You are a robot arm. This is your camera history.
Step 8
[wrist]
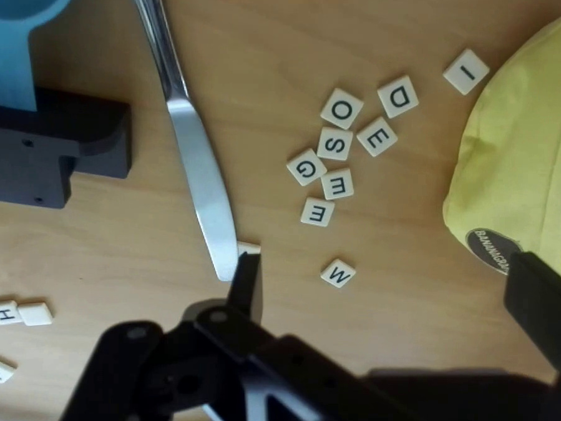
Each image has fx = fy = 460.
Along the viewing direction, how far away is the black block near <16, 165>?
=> 22.5 cm
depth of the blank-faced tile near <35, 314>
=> 34.2 cm
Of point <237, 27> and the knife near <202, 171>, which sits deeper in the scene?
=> the knife near <202, 171>
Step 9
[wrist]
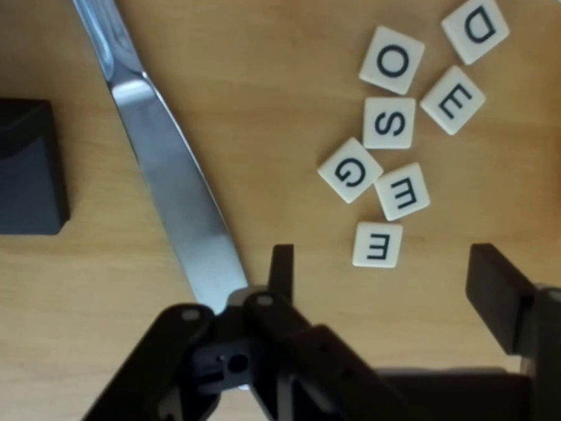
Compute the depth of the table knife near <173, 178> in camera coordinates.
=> 16.6 cm
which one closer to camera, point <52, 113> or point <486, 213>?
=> point <52, 113>
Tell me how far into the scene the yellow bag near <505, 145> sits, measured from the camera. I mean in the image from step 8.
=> 24.2 cm
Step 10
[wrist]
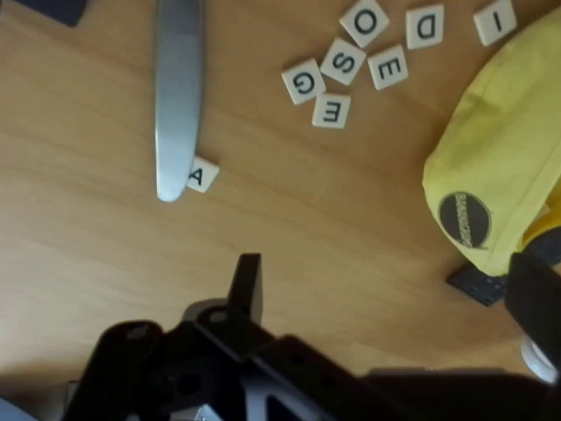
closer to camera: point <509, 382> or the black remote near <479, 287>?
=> point <509, 382>
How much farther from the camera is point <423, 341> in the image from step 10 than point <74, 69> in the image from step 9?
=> 25.3 cm
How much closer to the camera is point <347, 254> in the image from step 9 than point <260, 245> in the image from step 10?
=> 11.9 cm
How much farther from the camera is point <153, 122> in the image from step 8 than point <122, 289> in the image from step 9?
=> 7.9 cm
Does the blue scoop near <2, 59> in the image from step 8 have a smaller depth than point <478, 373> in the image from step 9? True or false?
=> false
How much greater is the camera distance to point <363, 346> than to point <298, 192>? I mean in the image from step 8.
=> 8.3 cm
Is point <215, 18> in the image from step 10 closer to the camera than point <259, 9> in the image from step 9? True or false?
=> false
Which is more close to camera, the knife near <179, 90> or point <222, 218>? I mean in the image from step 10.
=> the knife near <179, 90>
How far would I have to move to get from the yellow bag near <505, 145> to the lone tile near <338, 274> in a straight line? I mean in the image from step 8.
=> 14.2 cm
